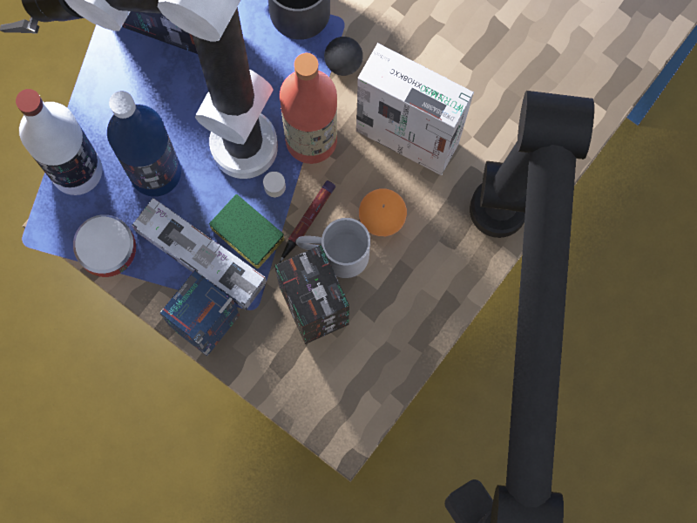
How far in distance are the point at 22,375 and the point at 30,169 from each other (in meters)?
0.449

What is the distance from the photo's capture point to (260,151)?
1.869 metres

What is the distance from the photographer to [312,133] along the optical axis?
1.765 metres

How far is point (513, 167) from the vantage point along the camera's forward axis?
1.537 metres

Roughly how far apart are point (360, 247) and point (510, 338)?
3.188 feet

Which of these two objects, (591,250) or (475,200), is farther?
(591,250)

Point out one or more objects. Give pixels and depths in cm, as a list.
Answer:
- mug [342,246]: 187.2 cm
- ball [343,56]: 188.0 cm

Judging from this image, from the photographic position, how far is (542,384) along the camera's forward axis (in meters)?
1.354

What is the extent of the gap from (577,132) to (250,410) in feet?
5.068

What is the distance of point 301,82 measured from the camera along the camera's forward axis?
5.388 ft

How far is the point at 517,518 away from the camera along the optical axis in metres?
1.365

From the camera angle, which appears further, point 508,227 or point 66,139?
point 508,227

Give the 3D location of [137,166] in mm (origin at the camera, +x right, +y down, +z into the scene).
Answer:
(-281, -127, 1739)

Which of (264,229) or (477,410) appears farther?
(477,410)

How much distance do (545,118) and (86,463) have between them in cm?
167.3

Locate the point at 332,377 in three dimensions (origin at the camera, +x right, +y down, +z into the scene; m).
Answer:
(-0.023, 0.163, 1.835)

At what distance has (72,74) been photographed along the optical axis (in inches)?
113.73

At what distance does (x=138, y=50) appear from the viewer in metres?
1.938
